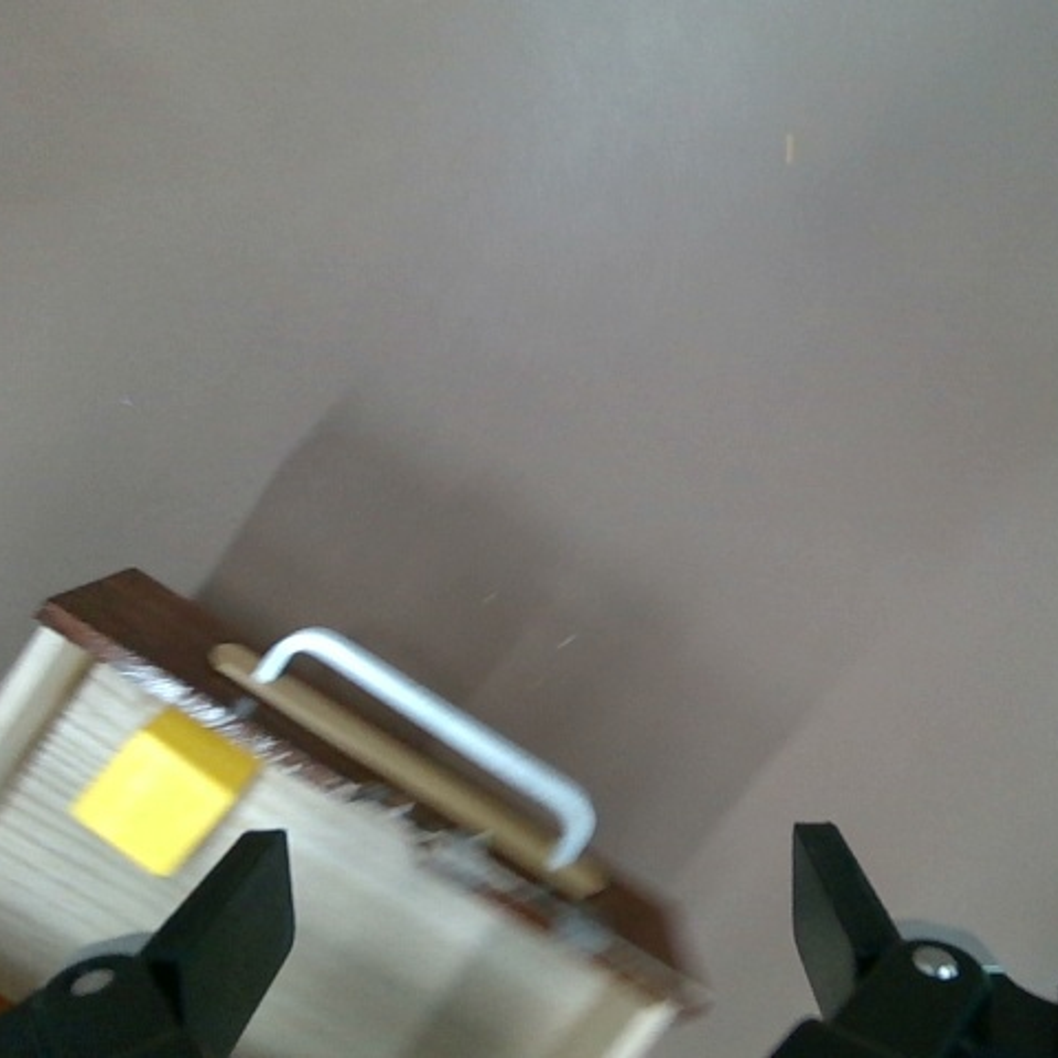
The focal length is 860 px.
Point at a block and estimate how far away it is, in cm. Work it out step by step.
Position in the image: (162, 792)
Edge pixels: (120, 749), (213, 830)
Apparent span = √((213 - 120)² + (830 - 749)²) = 123 px
Real span ≈ 5.2 cm
Depth = focal length · real span / apparent span = 860 · 5.2 / 123 = 36.4 cm
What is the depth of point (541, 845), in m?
0.40
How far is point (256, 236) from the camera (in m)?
0.47
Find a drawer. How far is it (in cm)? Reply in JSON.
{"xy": [329, 929], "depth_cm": 42.7}
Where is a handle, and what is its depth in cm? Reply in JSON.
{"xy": [455, 730], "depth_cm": 38.0}
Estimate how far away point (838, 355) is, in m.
0.50
